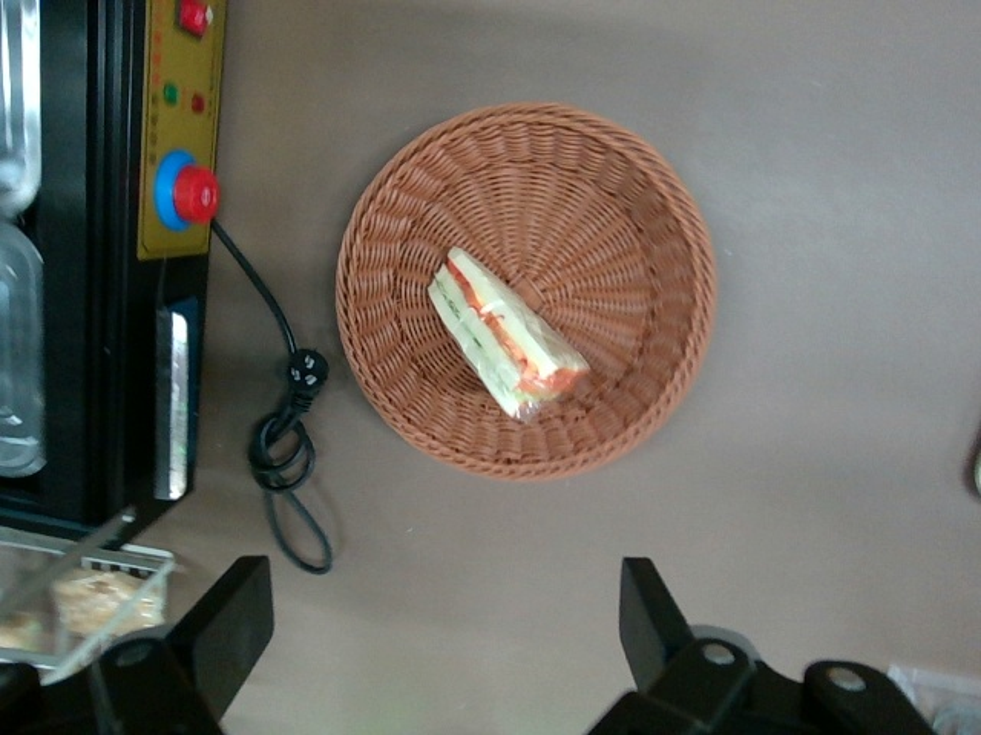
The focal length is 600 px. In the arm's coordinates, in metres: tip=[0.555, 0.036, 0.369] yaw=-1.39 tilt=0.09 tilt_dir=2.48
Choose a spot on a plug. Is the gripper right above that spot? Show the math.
Plug: pixel (308, 371)
Where the gripper would land: (498, 369)
Error right in the image ≈ -0.170 m
Error up in the image ≈ -0.022 m
Image right, in the arm's axes = (cos(yaw), sin(yaw)) = (cos(-1.39), sin(-1.39)) = (0.180, -0.984)
Image up, in the arm's axes = (-sin(yaw), cos(yaw)) = (0.984, 0.180)
Move = error right × image right + error up × image up = -0.170 × (0.180, -0.984) + (-0.022) × (0.984, 0.180) = (-0.052, 0.163) m
Target = tip + move = (0.555, 0.036) + (-0.052, 0.163) = (0.503, 0.199) m
Distance to move = √((-0.052)² + 0.163²) = 0.171 m
Lined up (within 0.02 m)? 0.171 ≥ 0.02, so no
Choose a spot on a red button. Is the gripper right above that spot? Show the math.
Red button: pixel (184, 196)
Where the gripper would land: (498, 369)
Error right in the image ≈ -0.228 m
Error up in the image ≈ 0.120 m
Image right, in the arm's axes = (cos(yaw), sin(yaw)) = (cos(-1.39), sin(-1.39)) = (0.180, -0.984)
Image up, in the arm's axes = (-sin(yaw), cos(yaw)) = (0.984, 0.180)
Move = error right × image right + error up × image up = -0.228 × (0.180, -0.984) + 0.120 × (0.984, 0.180) = (0.077, 0.246) m
Target = tip + move = (0.555, 0.036) + (0.077, 0.246) = (0.632, 0.282) m
Distance to move = √(0.077² + 0.246²) = 0.258 m
Lined up (within 0.02 m)? 0.258 ≥ 0.02, so no
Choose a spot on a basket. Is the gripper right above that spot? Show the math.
Basket: pixel (644, 201)
Where the gripper would land: (498, 369)
Error right in the image ≈ 0.108 m
Error up in the image ≈ 0.117 m
Image right, in the arm's axes = (cos(yaw), sin(yaw)) = (cos(-1.39), sin(-1.39)) = (0.180, -0.984)
Image up, in the arm's axes = (-sin(yaw), cos(yaw)) = (0.984, 0.180)
Move = error right × image right + error up × image up = 0.108 × (0.180, -0.984) + 0.117 × (0.984, 0.180) = (0.135, -0.085) m
Target = tip + move = (0.555, 0.036) + (0.135, -0.085) = (0.690, -0.049) m
Distance to move = √(0.135² + (-0.085)²) = 0.160 m
Lined up (within 0.02 m)? 0.160 ≥ 0.02, so no
